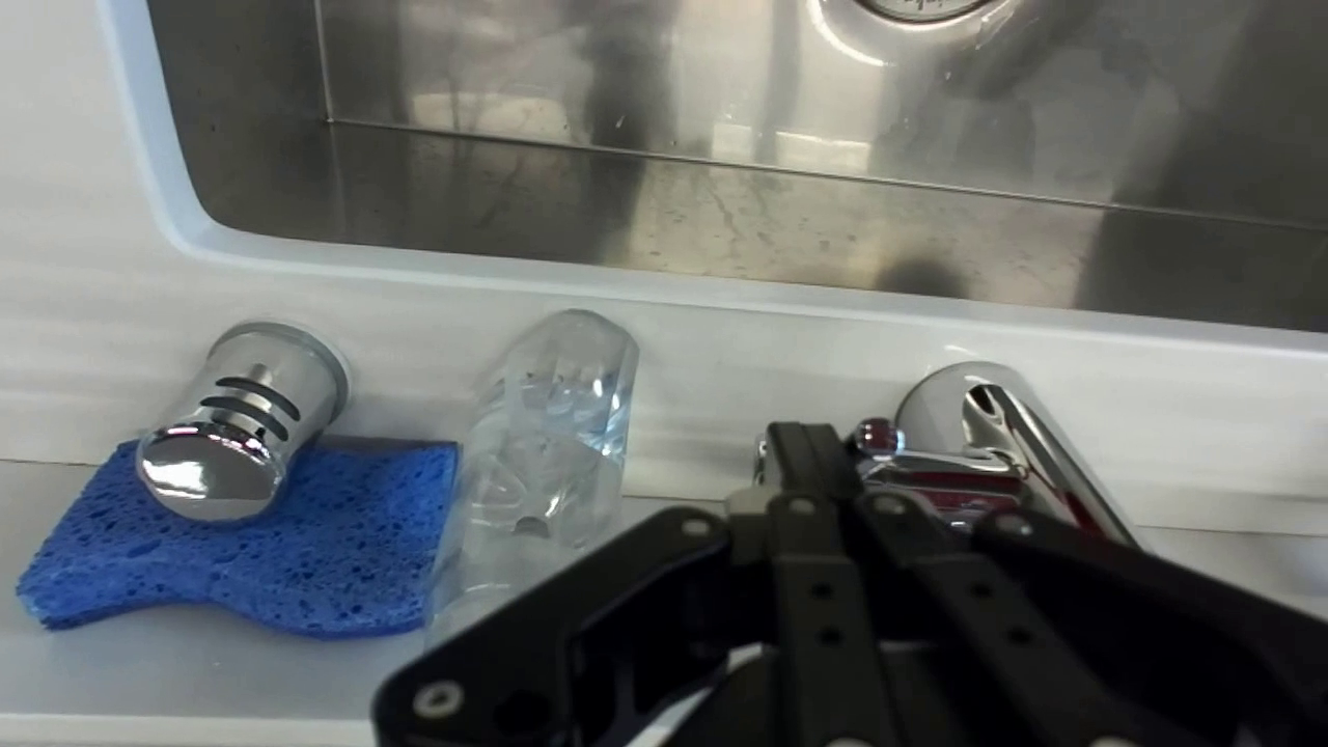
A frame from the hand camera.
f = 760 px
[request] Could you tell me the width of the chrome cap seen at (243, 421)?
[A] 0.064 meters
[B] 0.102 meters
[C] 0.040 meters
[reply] C
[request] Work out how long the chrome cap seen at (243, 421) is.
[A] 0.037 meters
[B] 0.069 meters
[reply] B
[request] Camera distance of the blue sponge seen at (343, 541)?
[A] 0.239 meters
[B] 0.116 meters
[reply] A
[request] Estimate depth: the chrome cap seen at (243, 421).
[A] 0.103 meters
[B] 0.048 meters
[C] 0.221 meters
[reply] C
